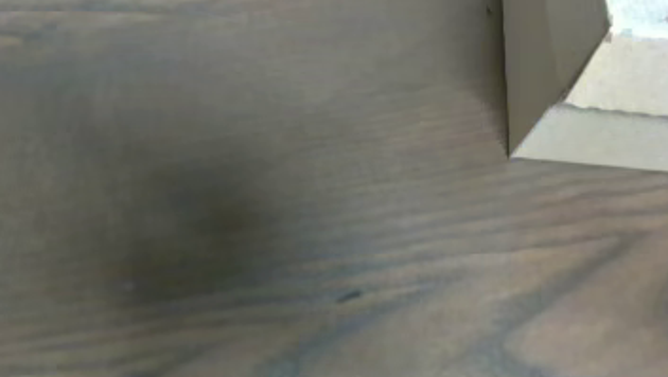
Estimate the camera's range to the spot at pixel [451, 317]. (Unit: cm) 28.6 centimeters
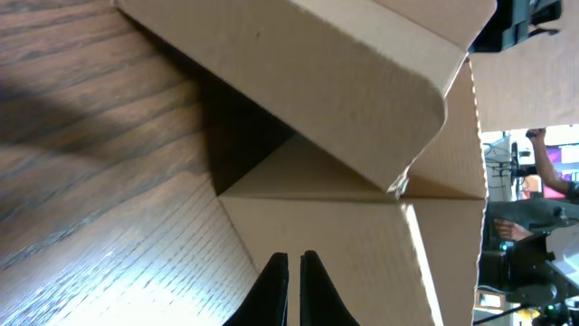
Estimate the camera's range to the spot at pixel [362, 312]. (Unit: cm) 14.0 centimeters
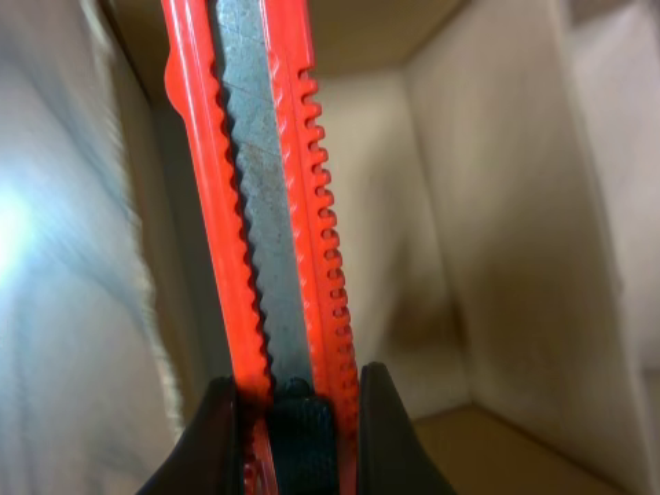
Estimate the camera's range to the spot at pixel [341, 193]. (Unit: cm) 23.0 centimeters
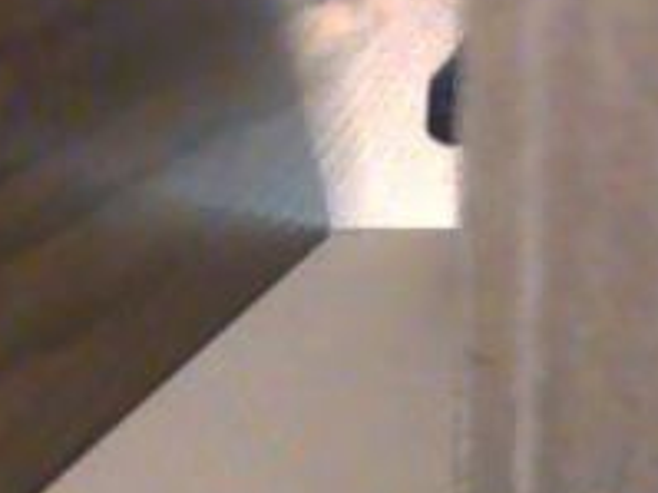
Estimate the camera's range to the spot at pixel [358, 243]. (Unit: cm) 30.6 centimeters
